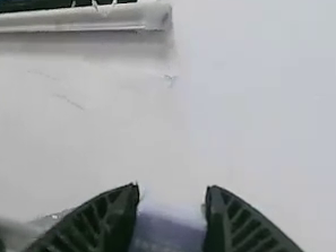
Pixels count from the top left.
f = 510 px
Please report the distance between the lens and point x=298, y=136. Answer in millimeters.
459 mm
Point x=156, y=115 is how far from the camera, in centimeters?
59.9 cm
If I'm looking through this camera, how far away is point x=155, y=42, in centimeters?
58.2 cm
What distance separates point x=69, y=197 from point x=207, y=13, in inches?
14.9 in
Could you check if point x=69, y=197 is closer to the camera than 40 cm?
no
